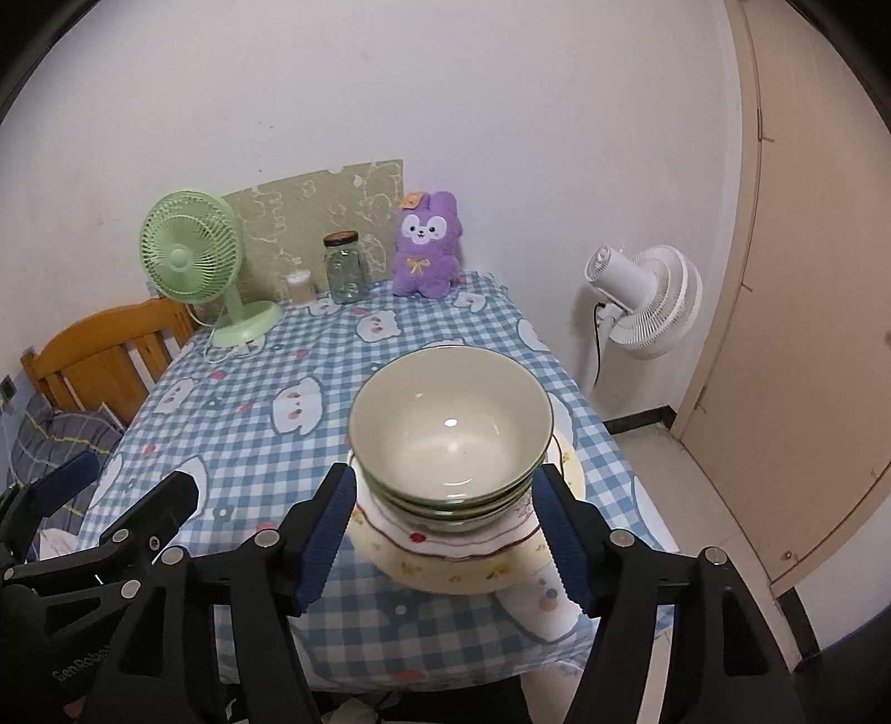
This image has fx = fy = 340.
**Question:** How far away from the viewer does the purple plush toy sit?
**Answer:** The depth is 0.63 m.

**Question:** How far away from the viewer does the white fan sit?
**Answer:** The depth is 0.65 m.

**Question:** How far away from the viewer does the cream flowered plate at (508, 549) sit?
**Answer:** The depth is 0.22 m.

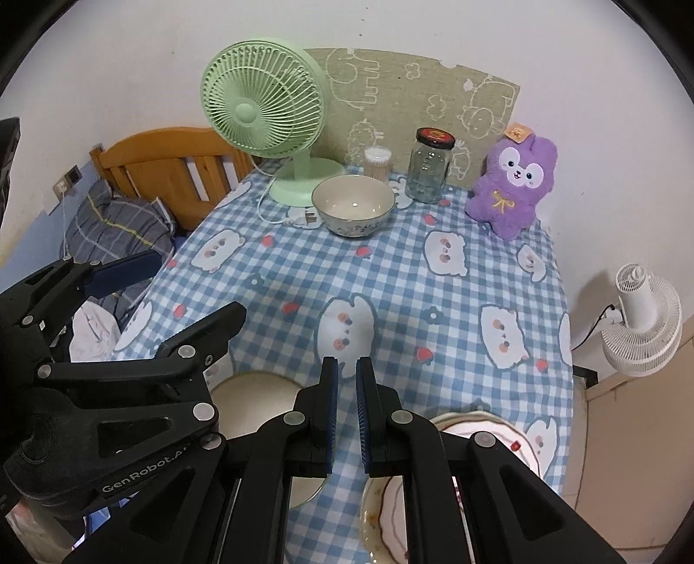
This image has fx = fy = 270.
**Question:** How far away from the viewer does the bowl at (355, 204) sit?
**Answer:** The depth is 0.43 m.

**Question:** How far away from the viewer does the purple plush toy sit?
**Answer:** The depth is 0.36 m.

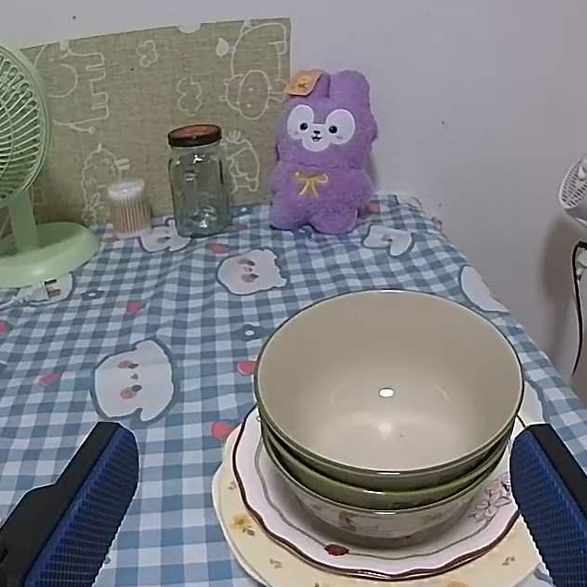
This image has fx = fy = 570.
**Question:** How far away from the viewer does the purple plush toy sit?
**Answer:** The depth is 0.72 m.

